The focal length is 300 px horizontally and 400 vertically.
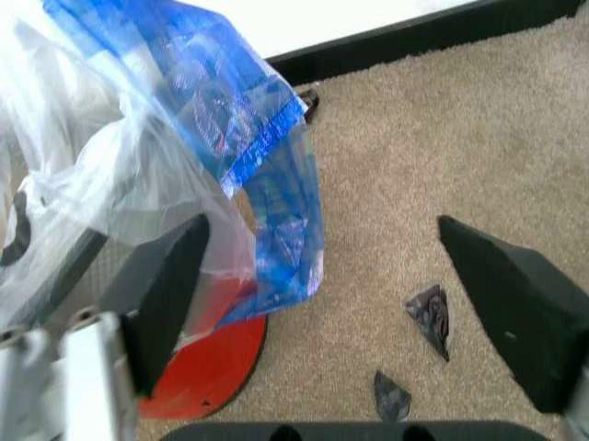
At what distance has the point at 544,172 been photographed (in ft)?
1.198

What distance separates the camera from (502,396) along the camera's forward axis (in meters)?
0.286

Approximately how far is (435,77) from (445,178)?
5.60 inches

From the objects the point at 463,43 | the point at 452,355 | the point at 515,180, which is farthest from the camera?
the point at 463,43

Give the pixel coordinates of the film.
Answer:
[248,138]

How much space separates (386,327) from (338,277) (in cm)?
7.1

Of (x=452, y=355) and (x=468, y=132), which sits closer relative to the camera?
(x=452, y=355)

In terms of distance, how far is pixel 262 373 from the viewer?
0.349 m

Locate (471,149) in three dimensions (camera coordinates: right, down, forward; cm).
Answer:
(24.4, -7.4, 39.9)

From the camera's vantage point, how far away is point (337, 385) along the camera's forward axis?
32.6 cm

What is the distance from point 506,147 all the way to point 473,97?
2.99 inches

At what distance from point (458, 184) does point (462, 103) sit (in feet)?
0.353

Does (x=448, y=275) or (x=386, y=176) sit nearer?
(x=448, y=275)

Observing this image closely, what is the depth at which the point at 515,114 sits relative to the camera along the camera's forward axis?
1.324 ft

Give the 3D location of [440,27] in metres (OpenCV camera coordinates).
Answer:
(0.228, -0.224, 0.451)

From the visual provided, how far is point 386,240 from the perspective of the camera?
37.8cm

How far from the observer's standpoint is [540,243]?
1.097 feet

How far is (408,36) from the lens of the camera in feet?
1.510
